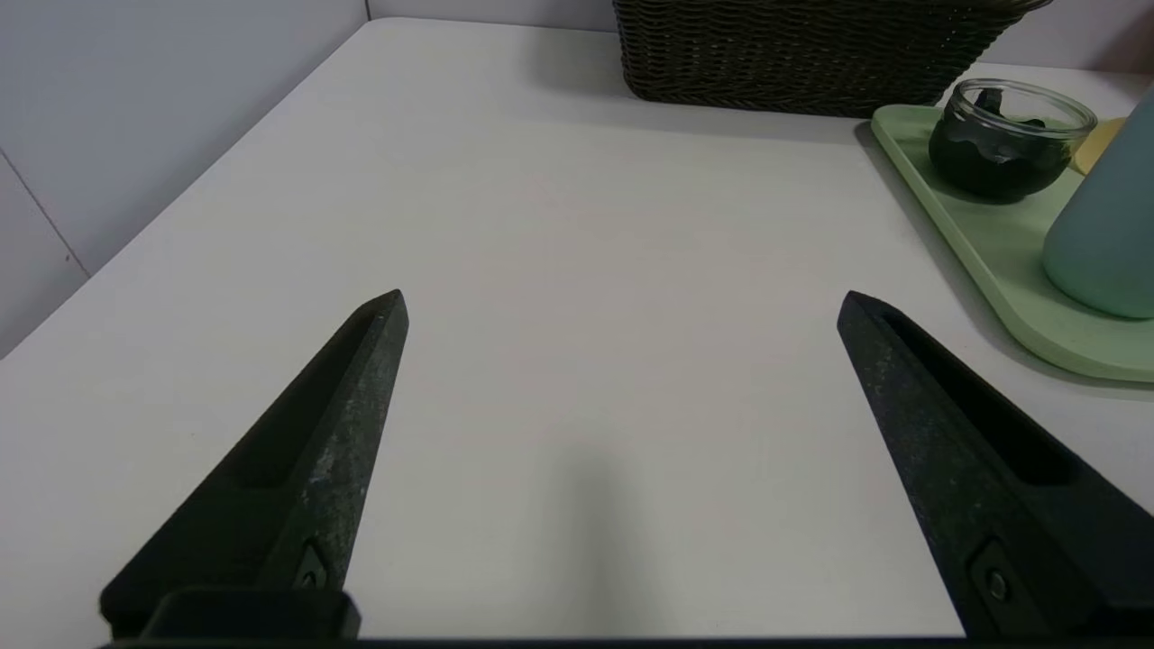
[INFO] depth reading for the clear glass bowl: 326 mm.
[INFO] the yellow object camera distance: 420 mm.
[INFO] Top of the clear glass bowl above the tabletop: 53 mm.
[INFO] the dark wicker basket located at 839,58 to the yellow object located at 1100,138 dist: 208 mm.
